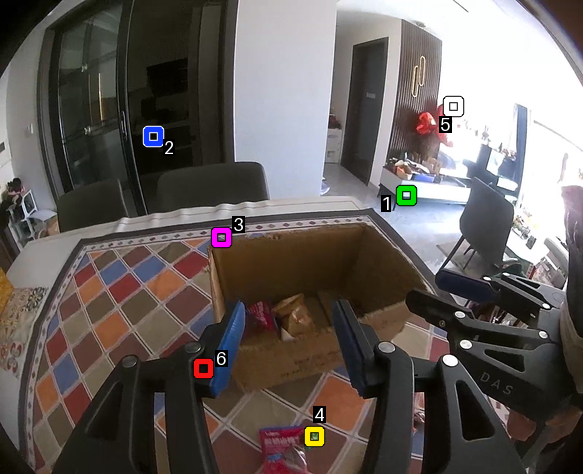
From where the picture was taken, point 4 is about 19 centimetres away.
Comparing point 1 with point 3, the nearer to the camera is point 3.
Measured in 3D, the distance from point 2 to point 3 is 313 centimetres.
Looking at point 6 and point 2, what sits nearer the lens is point 6.
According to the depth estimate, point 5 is 188 centimetres from the camera.
